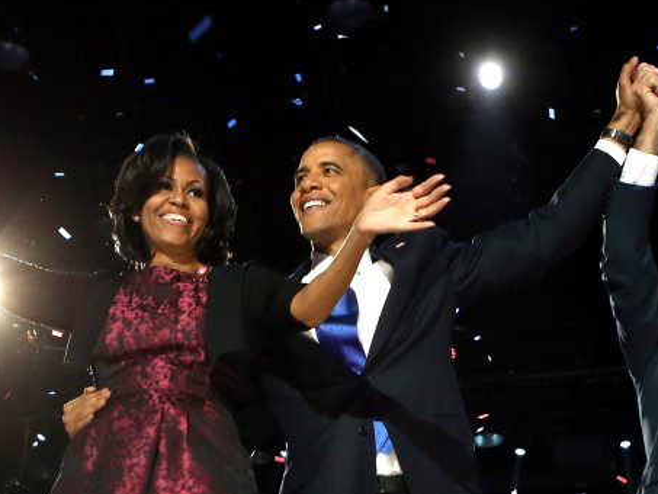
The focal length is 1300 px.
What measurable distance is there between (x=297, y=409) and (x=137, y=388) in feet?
1.03

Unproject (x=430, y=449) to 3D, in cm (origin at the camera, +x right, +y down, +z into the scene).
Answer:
(18, 36, 233)

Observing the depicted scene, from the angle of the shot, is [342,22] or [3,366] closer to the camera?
[342,22]

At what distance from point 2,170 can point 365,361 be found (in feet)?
16.3

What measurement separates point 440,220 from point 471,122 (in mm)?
1090

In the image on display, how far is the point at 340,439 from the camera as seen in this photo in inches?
92.4

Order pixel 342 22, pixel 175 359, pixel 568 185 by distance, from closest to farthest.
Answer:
pixel 175 359, pixel 568 185, pixel 342 22

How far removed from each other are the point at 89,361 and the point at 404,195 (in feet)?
2.17

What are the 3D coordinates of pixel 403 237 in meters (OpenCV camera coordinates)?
(0.15, -0.02, 2.64)

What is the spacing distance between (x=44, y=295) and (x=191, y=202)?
332mm

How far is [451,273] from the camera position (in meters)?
2.63

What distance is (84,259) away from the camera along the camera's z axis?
7991 millimetres

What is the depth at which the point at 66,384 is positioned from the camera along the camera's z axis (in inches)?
371

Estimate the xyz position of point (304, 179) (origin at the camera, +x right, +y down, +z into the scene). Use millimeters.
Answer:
(-52, -145, 2806)

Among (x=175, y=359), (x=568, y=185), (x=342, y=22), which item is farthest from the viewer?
(x=342, y=22)

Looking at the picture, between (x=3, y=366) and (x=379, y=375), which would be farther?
(x=3, y=366)

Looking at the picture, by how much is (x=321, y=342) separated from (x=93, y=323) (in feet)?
1.39

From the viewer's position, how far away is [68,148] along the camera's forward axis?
6.82 metres

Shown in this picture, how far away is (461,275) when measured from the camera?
2637 millimetres

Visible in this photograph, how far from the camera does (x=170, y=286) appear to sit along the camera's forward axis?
2.43m

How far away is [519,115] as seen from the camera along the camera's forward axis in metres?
6.57

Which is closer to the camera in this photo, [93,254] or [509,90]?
[509,90]

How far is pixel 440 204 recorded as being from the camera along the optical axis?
7.24 feet
